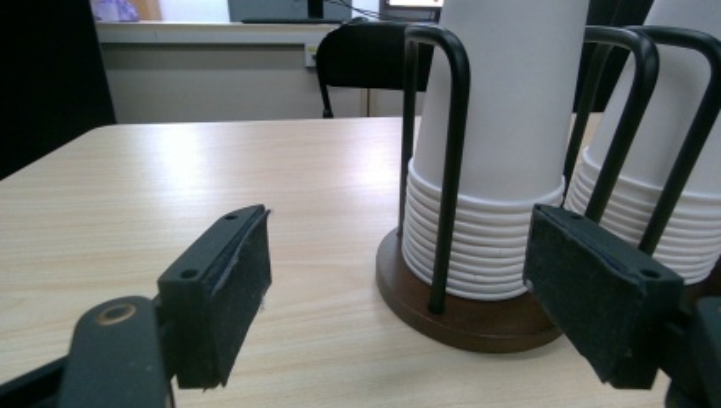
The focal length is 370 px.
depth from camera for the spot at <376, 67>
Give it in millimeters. 981 millimeters
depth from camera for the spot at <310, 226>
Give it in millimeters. 260 millimeters
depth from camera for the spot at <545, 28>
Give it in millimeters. 131 millimeters
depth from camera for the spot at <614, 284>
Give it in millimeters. 70 millimeters
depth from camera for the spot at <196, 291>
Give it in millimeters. 61 millimeters
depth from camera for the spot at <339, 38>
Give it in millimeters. 936 millimeters
